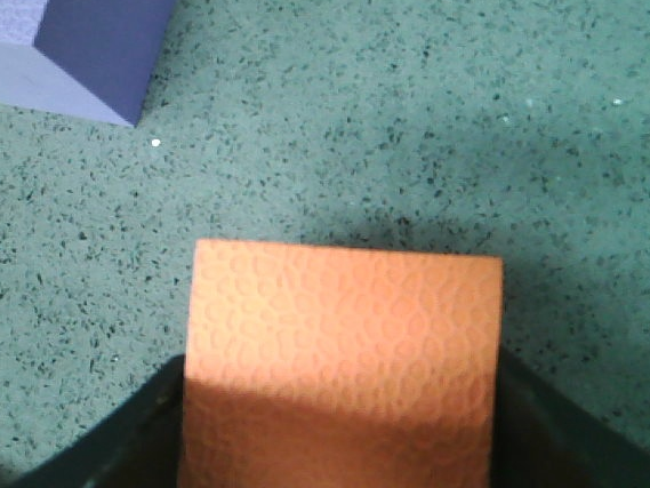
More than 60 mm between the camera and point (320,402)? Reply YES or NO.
YES
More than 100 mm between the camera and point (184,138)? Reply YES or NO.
YES
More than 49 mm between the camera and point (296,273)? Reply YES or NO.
YES
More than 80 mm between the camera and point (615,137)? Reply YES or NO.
YES
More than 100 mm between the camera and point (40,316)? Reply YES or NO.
YES
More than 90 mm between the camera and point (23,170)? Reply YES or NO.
YES
